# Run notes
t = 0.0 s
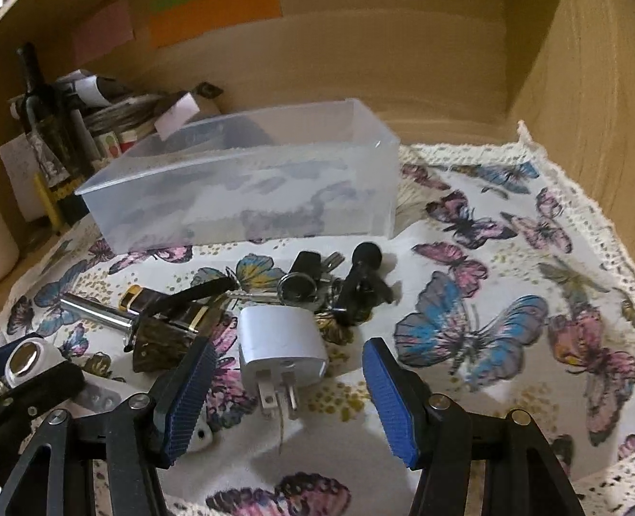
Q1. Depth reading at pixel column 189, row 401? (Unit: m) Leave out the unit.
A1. 0.074

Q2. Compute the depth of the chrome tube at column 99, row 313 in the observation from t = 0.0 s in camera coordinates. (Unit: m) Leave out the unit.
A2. 0.163

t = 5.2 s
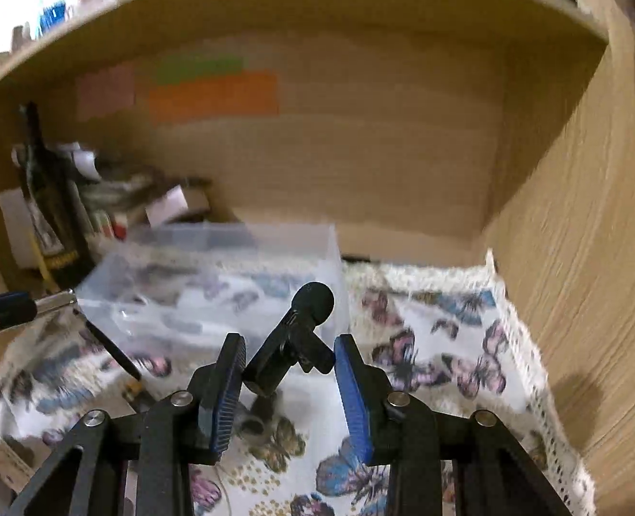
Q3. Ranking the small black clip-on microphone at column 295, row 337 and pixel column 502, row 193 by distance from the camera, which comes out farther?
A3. pixel column 502, row 193

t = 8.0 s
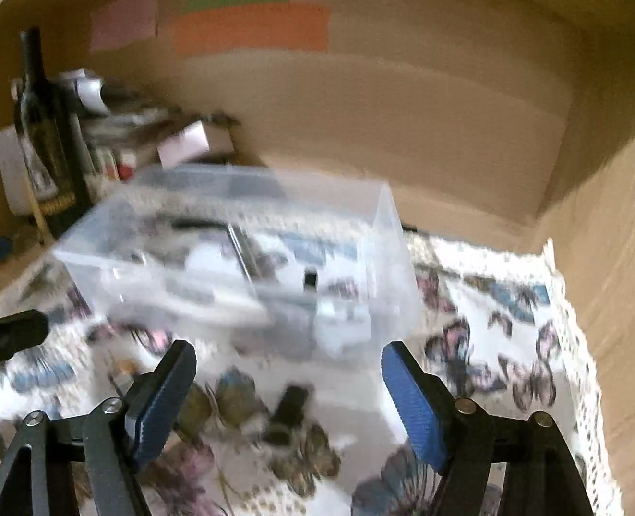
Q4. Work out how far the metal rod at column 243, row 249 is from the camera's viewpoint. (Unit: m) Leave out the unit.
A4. 0.285

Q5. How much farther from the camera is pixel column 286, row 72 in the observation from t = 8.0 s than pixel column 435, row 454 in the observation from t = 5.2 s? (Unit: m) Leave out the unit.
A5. 0.247

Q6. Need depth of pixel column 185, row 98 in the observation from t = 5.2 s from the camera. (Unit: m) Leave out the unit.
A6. 0.357

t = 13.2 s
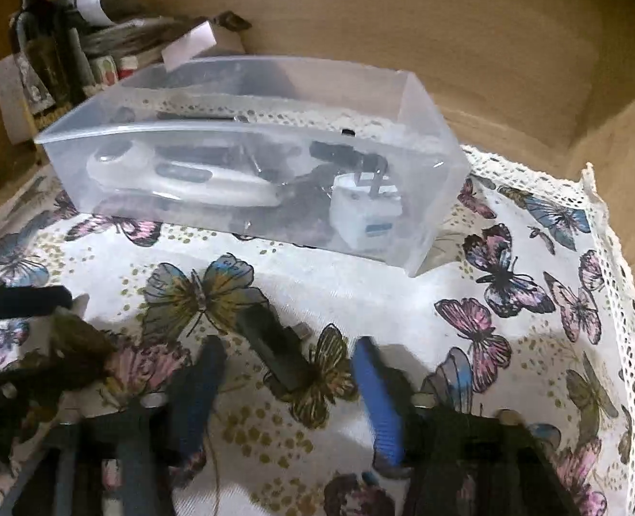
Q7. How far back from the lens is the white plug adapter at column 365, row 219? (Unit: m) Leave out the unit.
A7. 0.144

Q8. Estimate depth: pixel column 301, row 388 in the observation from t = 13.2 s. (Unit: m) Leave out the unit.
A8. 0.117

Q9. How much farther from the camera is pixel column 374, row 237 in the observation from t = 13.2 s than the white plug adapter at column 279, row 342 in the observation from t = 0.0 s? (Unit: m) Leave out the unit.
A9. 0.040

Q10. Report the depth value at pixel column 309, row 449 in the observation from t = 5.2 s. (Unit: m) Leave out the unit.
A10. 0.189

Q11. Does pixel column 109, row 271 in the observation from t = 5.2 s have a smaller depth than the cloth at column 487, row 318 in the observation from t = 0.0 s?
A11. no

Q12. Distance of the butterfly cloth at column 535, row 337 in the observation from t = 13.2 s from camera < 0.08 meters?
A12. no

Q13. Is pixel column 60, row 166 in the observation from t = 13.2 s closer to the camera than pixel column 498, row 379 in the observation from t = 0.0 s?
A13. no

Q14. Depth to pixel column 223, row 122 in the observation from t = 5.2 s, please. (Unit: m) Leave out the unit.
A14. 0.376

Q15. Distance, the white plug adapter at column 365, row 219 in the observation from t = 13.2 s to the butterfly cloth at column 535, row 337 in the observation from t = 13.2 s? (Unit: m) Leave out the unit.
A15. 0.129

